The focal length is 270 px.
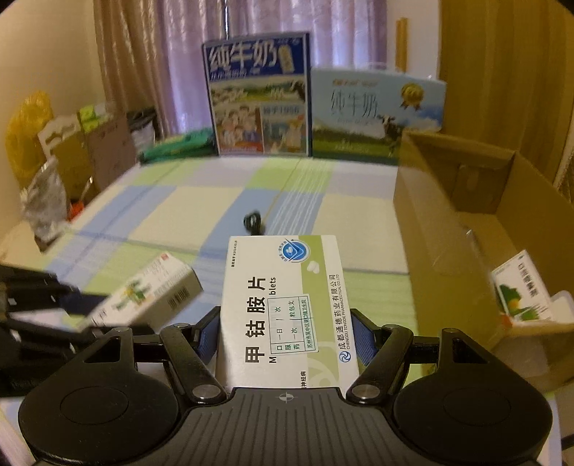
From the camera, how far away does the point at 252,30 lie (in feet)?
3.788

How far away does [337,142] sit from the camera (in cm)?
54.4

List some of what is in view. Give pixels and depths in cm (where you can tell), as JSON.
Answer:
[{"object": "tablet box", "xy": [282, 306], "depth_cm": 13.1}, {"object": "open cardboard box", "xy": [432, 233], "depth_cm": 22.6}, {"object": "green-and-white carton", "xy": [519, 287]}]

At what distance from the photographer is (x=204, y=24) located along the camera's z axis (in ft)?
3.698

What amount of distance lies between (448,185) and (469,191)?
43mm

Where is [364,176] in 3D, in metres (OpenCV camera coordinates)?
(0.151, -0.112, 0.510)

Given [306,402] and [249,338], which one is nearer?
[306,402]

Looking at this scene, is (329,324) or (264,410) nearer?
(264,410)

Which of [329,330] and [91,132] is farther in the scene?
[91,132]

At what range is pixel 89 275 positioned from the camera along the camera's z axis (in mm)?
327

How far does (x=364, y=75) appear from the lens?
1.453ft

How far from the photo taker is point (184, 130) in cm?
156.4

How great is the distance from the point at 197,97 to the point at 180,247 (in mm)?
1411

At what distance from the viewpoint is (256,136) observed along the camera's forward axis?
574 mm

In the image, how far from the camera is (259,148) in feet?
1.941

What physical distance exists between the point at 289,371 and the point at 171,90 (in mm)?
1743

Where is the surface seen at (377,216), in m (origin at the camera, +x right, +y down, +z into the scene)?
(0.140, -0.027, 0.403)

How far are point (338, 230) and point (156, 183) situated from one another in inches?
15.88
